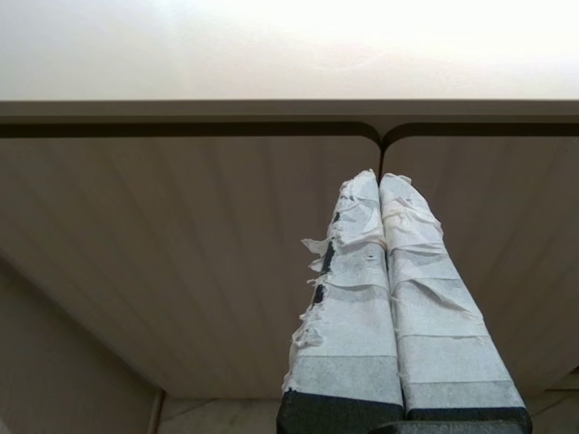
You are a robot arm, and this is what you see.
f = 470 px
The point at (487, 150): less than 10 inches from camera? no
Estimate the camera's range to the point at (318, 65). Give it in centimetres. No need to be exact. roughly 37 centimetres
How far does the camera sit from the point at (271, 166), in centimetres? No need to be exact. roughly 41 centimetres
